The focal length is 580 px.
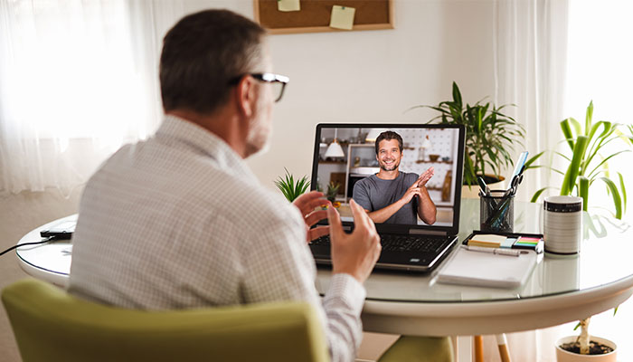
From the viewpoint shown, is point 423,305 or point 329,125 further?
point 329,125

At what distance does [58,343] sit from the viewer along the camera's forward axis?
2.44ft

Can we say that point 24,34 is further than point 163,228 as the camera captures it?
Yes

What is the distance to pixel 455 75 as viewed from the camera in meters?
2.73

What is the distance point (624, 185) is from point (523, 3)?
88cm

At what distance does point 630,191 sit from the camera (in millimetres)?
2471

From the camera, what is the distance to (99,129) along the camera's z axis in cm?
313

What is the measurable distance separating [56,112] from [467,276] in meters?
2.72

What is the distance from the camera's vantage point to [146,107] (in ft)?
10.1

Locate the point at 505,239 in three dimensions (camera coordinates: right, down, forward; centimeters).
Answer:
(45, 14, 138)

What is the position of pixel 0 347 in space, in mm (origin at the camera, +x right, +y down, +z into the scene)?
(-1417, 748, 2596)

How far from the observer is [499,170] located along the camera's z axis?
2.46 meters

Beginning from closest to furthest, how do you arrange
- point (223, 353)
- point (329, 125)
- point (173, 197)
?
point (223, 353), point (173, 197), point (329, 125)

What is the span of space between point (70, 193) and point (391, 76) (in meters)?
1.85

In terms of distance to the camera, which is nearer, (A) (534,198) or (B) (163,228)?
(B) (163,228)

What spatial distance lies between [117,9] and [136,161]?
2.47 m

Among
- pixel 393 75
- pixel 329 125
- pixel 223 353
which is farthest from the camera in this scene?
pixel 393 75

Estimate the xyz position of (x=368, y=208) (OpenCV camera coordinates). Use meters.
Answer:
(0.14, 0.07, 1.54)

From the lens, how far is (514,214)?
1807 millimetres

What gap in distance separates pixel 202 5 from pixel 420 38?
114 cm

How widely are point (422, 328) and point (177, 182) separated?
517mm

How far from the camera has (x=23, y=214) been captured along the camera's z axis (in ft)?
10.7

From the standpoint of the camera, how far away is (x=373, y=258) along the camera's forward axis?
106cm
